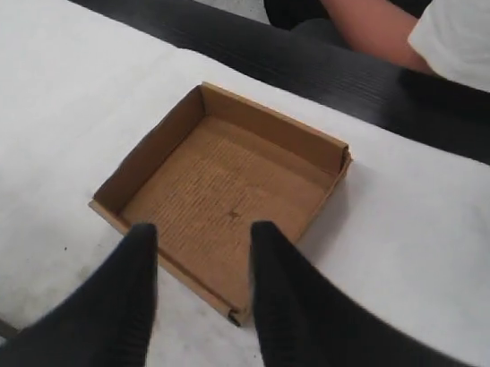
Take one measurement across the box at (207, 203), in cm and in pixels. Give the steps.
Real size ≈ 15.4 cm
Opposite edges: (165, 268), (268, 109)
Size in the image = √((268 − 165)² + (268 − 109)²) = 189 px
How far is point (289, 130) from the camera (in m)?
0.368
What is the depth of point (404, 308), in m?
0.300
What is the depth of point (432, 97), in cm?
39.2
